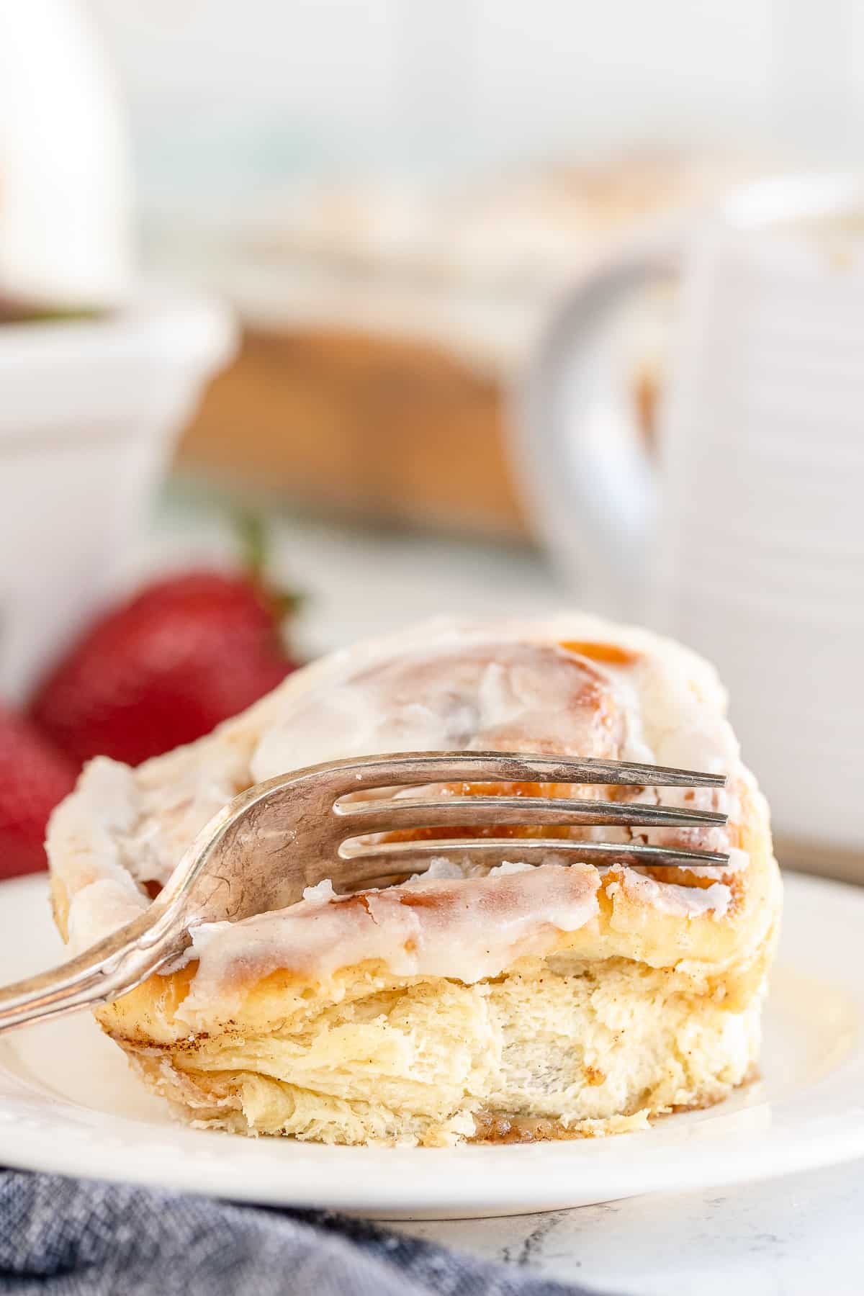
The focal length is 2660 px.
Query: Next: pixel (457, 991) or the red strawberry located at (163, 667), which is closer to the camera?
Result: Should be pixel (457, 991).
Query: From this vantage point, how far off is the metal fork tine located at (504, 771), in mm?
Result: The metal fork tine located at (504, 771) sits about 298 millimeters away.
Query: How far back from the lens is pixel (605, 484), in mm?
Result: I'd estimate 474 millimeters.
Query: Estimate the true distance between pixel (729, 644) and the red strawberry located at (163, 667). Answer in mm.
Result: Close to 93 millimeters.
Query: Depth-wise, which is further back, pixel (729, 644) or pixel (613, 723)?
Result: Pixel (729, 644) sits farther back.
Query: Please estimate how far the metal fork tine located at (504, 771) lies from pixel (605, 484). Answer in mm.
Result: 182 millimeters or so.
